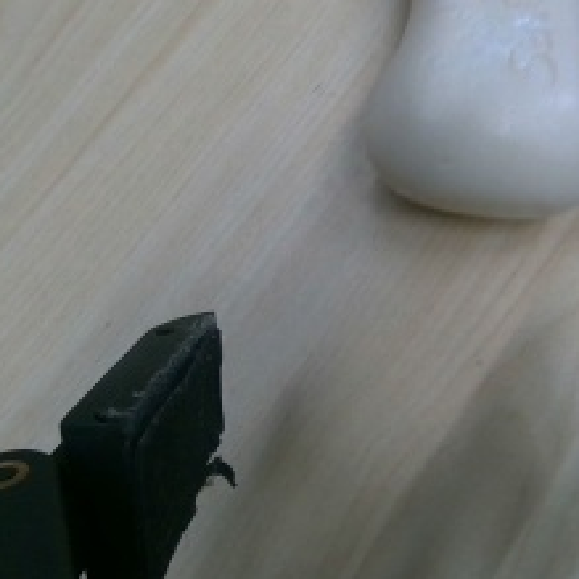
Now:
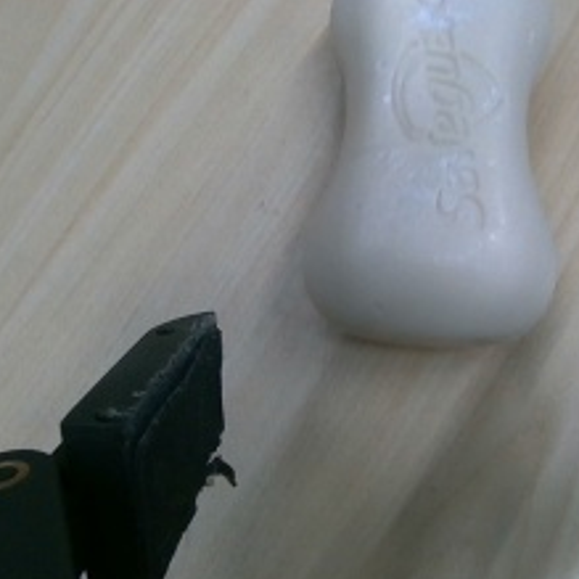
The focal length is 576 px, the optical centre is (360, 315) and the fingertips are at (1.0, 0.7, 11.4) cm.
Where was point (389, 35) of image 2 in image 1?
out of view
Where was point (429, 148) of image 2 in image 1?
[503, 9]
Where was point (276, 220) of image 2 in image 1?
[331, 102]
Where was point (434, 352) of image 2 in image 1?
[490, 227]
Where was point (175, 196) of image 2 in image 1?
[232, 74]
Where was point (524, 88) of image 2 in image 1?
out of view
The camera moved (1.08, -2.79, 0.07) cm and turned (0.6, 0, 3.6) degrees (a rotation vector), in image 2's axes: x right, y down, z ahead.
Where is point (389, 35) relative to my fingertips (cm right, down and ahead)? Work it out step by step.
Match in image 1: out of view, so can't triangulate
Estimated depth ≈ 11.9 cm
Right of the camera = (x - centre x) × depth / focal length = (389 - 360) × 11.9 / 576 = 0.6 cm
Down from the camera = (y - centre y) × depth / focal length = (35 - 315) × 11.9 / 576 = -5.8 cm
From the fingertips = (right, down, depth) - fingertips = (0.6, -5.8, 11.9) - (1.0, 0.7, 11.4) = (-0.4, -6.5, 0.5) cm
Between the fingers? no
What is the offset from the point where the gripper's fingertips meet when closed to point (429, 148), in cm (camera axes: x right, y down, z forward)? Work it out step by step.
Match in image 1: (503, 9)
Lens distortion: small
Without the rotation = (503, 9) rotated by (-0.6, 0, -3.6) degrees = (483, 8)
Shift in y = 8 - 148 = -140 px
Pixels from centre = 8 - 315 = -307 px
Depth = (focal length × move down - pixels from centre × move ahead) / shift = (576 × (-2.79) - (-307) × 0.07) / (-140) = (-1607.04 - (-21.49)) / (-140) = -1585.55 / (-140) = 11.3 cm
Right of the camera = (x - centre x) × depth / focal length = (429 - 360) × 11.3 / 576 = 1.4 cm
Down from the camera = (y - centre y) × depth / focal length = (148 - 315) × 11.3 / 576 = -3.3 cm
From the fingertips = (right, down, depth) - fingertips = (1.4, -3.3, 11.3) - (1.0, 0.7, 11.4) = (0.4, -4.0, -0.1) cm
Between the fingers? no
